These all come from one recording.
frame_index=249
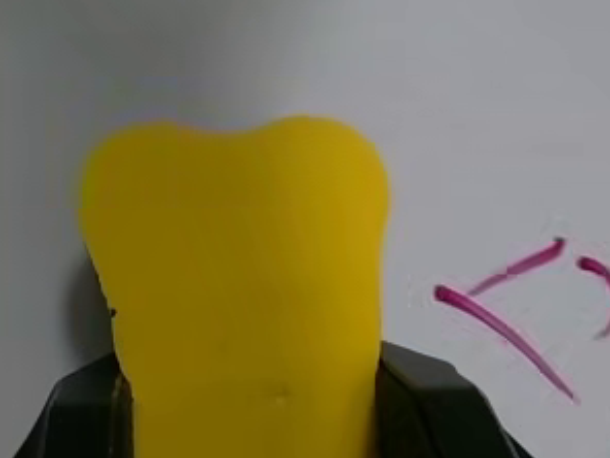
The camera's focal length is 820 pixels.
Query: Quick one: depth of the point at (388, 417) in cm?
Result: By my estimate, the point at (388, 417) is 8.7 cm from the camera.
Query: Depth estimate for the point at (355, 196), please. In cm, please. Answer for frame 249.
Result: The estimated depth of the point at (355, 196) from the camera is 9.7 cm.
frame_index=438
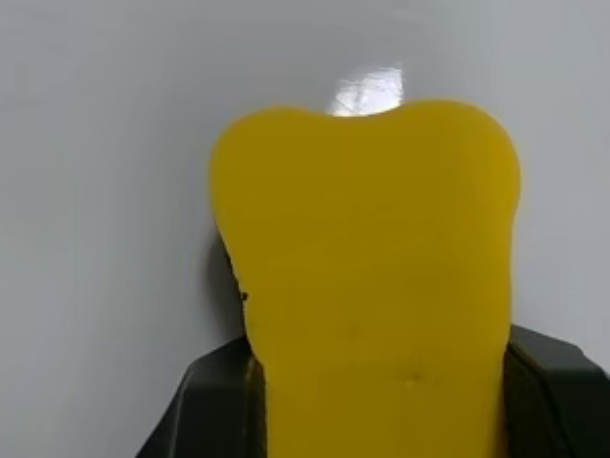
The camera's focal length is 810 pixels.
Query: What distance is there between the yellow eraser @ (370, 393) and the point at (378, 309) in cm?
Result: The distance of the yellow eraser @ (370, 393) from the point at (378, 309) is about 0.9 cm.
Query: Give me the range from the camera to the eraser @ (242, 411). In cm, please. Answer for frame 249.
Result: The scene depth at the eraser @ (242, 411) is 8.6 cm.
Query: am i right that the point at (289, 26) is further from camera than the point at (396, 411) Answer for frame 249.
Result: Yes.
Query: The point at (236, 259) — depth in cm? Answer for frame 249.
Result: From the lens, the point at (236, 259) is about 9.2 cm away.
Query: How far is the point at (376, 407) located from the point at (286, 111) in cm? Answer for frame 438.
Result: The Euclidean distance from the point at (376, 407) to the point at (286, 111) measures 3.6 cm.
